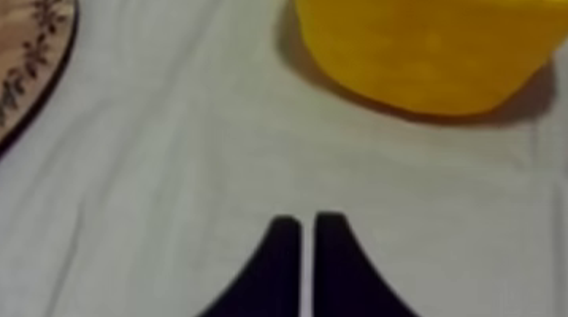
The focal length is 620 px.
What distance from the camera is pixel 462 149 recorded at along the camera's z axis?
341 millimetres

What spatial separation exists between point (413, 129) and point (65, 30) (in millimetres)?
217

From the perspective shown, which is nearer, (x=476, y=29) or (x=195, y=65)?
(x=476, y=29)

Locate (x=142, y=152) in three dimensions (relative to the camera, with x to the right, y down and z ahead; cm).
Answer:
(-7.5, -0.3, 32.2)

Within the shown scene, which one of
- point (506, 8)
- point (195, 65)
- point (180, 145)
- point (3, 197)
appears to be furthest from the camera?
point (195, 65)

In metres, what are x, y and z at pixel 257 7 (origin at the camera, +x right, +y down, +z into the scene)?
(-0.018, -0.100, 0.401)

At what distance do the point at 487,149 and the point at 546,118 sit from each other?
0.180 ft

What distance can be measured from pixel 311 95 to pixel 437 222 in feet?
0.343

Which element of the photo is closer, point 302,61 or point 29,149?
point 29,149

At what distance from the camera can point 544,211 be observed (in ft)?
1.046

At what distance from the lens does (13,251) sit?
278 millimetres

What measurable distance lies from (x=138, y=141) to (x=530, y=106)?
0.783 ft

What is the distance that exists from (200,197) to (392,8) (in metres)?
0.133

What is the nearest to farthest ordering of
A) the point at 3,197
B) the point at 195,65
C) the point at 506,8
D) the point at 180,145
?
the point at 506,8 < the point at 3,197 < the point at 180,145 < the point at 195,65

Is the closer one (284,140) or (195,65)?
(284,140)

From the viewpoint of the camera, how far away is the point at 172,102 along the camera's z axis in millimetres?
345

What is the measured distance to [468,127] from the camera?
0.353 meters

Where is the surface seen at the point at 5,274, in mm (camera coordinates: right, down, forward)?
(-133, 57, 270)

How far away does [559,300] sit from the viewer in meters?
0.285

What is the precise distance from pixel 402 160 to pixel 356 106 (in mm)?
44

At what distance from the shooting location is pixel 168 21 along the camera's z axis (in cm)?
38.5

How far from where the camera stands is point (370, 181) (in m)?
0.323

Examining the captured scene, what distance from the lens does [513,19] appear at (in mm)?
278
